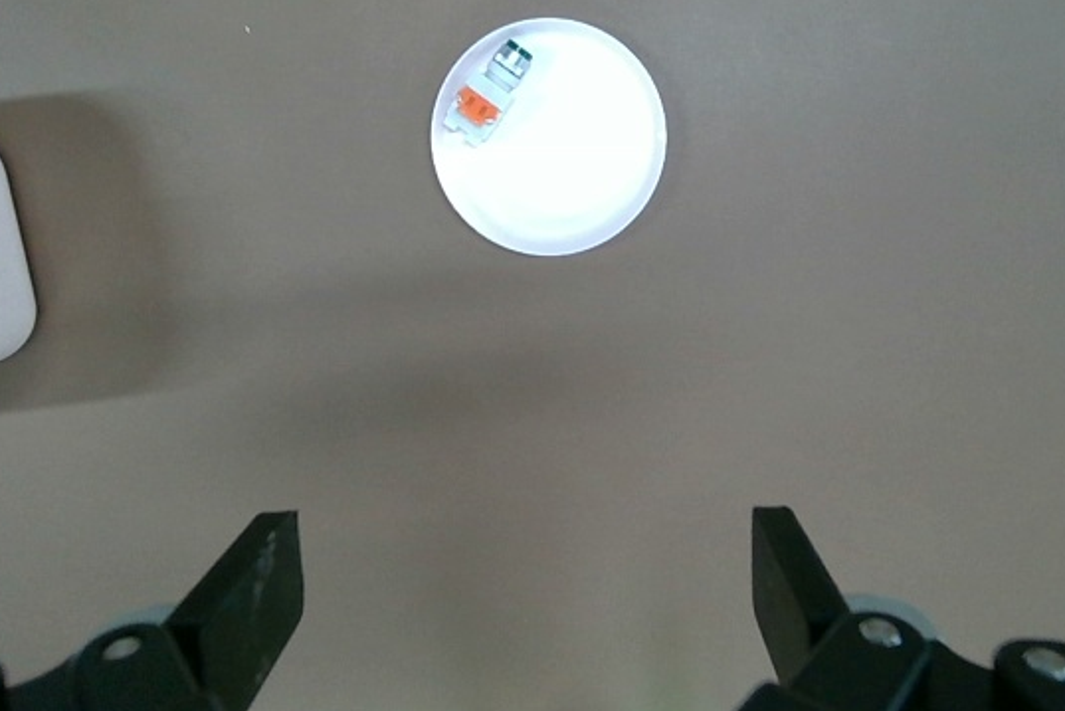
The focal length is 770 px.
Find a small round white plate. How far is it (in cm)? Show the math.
Location: (569, 163)
Edges: (549, 18), (549, 254)
Span in pixels = 254 - 18 = 236 px
Physical span ≈ 18.5 cm
Distance = focal length × physical span / span in pixels = 770 × 18.5 / 236 = 60.4 cm
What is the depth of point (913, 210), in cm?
61.6
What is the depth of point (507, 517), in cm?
65.9
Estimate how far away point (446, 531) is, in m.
0.662
